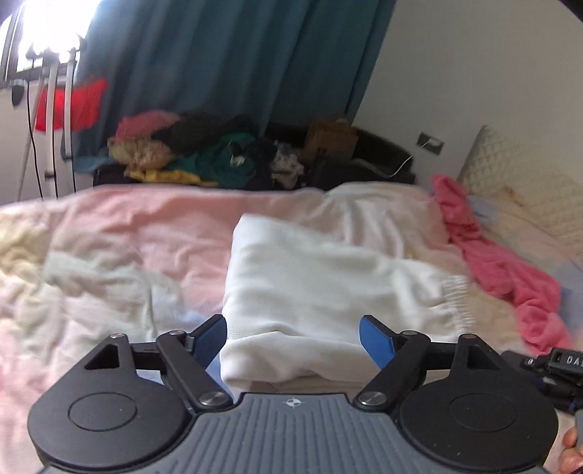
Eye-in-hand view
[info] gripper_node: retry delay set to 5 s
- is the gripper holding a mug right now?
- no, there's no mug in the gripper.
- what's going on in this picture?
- a black two-fingered gripper is held over a bed with a crumpled pale cloth on it, with more clothes and dark blue curtains in the background.
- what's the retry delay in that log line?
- the retry delay is 5 s.
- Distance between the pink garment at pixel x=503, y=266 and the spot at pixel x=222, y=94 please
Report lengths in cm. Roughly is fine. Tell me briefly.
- Approximately 150 cm.
